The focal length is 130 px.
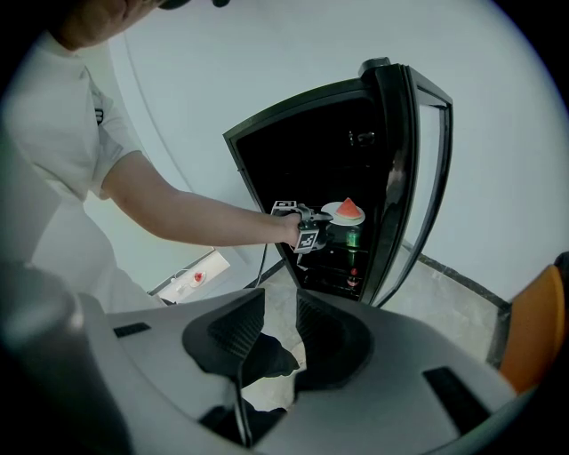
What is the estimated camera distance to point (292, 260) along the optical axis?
1.974 ft

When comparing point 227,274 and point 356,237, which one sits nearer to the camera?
point 356,237

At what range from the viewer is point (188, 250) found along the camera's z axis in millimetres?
846

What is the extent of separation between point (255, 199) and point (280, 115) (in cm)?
24.9

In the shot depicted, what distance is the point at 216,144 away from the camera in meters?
0.588

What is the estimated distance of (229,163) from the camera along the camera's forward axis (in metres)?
0.664

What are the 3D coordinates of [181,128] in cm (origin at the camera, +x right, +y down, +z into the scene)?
(-49.4, -46.8, 46.4)

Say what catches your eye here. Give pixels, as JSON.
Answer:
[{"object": "fridge door", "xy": [418, 179]}, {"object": "plate", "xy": [332, 210]}]

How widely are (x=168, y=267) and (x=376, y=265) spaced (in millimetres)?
1223

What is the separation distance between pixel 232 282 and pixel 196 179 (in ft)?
2.523

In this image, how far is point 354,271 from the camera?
0.556m

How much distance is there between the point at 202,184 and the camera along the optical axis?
62.7 centimetres

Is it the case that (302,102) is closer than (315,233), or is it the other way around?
(302,102)

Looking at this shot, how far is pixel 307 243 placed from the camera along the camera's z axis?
30.4 centimetres

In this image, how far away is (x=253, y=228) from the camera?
0.255 metres

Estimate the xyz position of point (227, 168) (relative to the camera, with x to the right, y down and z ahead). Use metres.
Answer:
(-0.315, -0.315, 0.669)

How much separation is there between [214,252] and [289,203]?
88.5 cm

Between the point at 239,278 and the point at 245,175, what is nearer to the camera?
the point at 245,175
